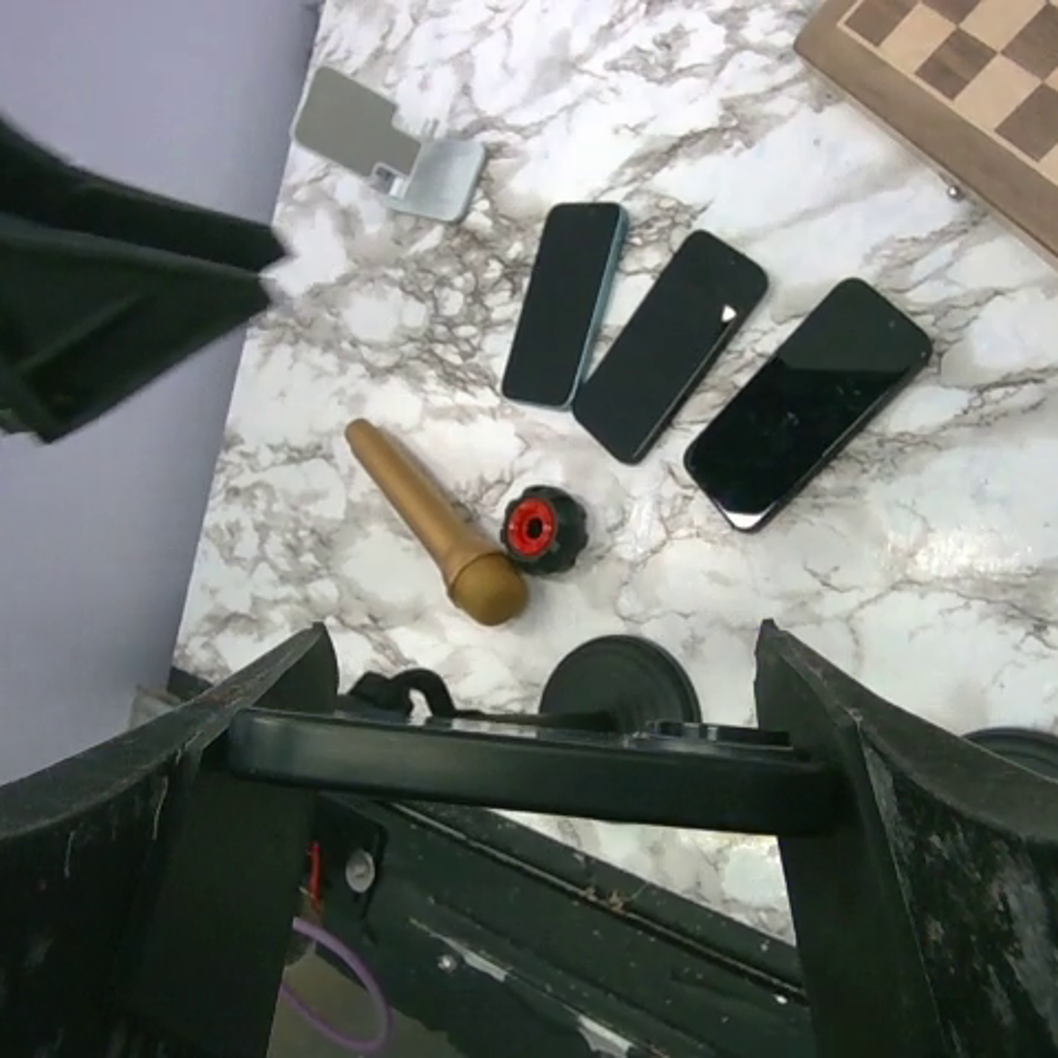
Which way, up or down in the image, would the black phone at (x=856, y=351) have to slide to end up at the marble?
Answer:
down
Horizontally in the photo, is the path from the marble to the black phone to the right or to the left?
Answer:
left
